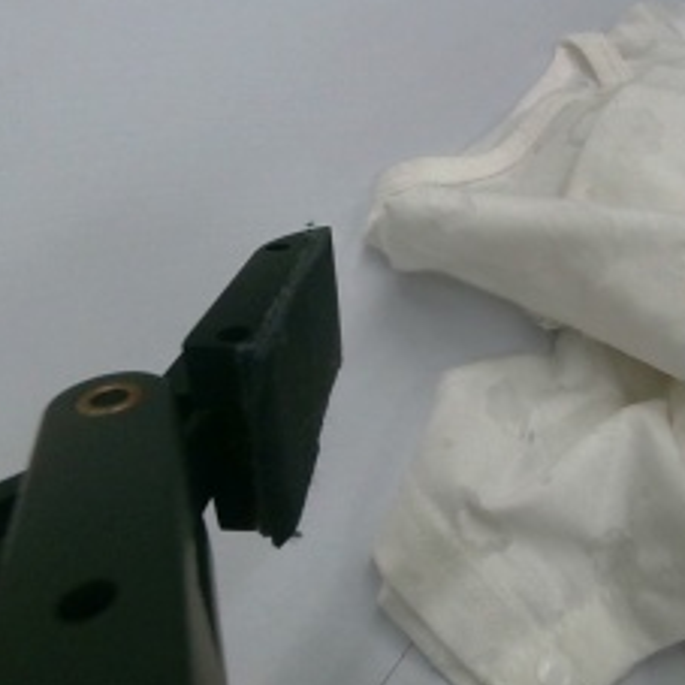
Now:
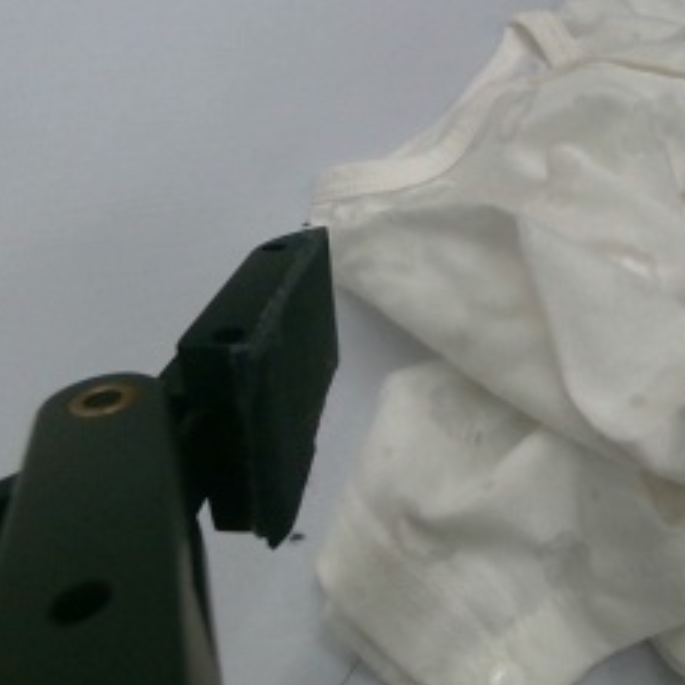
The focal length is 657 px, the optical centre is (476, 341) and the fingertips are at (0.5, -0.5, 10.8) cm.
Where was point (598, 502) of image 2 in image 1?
[648, 500]
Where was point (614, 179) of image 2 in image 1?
[665, 184]
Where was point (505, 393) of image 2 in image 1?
[562, 392]
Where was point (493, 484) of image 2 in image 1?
[549, 478]
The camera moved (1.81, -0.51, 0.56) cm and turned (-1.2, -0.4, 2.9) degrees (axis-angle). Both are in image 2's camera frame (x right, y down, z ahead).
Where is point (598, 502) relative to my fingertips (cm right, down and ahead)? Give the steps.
In image 1: (648, 500)
Lens distortion: small
Corrected for the turn = (648, 500) rotated by (1.2, 0.4, -2.9) degrees = (660, 477)
Shift in x = 660 - 598 = 62 px
Pixels from centre = 660 - 476 = 184 px
Depth = (focal length · move right - pixels from centre · move ahead) / shift = (657 · 1.81 - 184 · 0.56) / 62 = (1189.17 - 103.04) / 62 = 1086.13 / 62 = 17.5 cm
Right of the camera = (x - centre x) · depth / focal length = (598 - 476) · 17.5 / 657 = 3.2 cm
Down from the camera = (y - centre y) · depth / focal length = (502 - 341) · 17.5 / 657 = 4.3 cm
Offset = (right, down, depth) - fingertips = (3.2, 4.3, 17.5) - (0.5, -0.5, 10.8) = (2.7, 4.8, 6.7) cm
If I closed now, would that point be between the fingertips? no
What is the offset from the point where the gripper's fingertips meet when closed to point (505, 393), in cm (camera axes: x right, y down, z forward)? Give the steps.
In image 1: (562, 392)
Lens distortion: small
Corrected for the turn = (562, 392) rotated by (1.2, 0.4, -2.9) degrees = (569, 374)
Shift in x = 569 - 505 = 64 px
Pixels from centre = 569 - 476 = 93 px
Depth = (focal length · move right - pixels from centre · move ahead) / shift = (657 · 1.81 - 93 · 0.56) / 64 = (1189.17 - 52.08) / 64 = 1137.09 / 64 = 17.8 cm
Right of the camera = (x - centre x) · depth / focal length = (505 - 476) · 17.8 / 657 = 0.8 cm
Down from the camera = (y - centre y) · depth / focal length = (393 - 341) · 17.8 / 657 = 1.4 cm
Offset = (right, down, depth) - fingertips = (0.8, 1.4, 17.8) - (0.5, -0.5, 10.8) = (0.3, 1.9, 7.0) cm
If I closed now, would that point be between the fingertips? no
